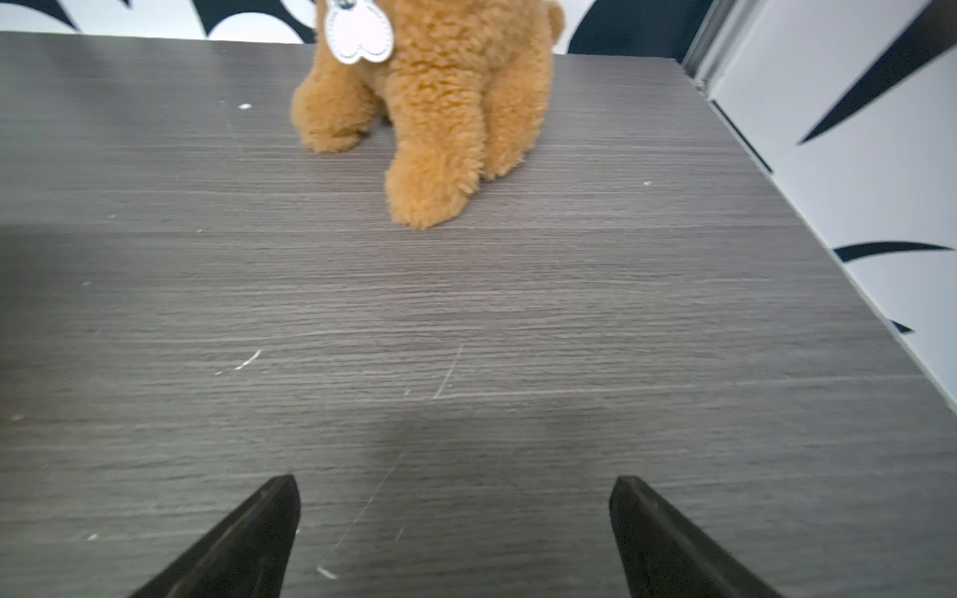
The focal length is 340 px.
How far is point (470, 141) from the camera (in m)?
0.184
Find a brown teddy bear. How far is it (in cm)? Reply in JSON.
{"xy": [453, 69], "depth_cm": 17.0}
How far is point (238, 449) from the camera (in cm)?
13.4
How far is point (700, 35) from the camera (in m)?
0.387
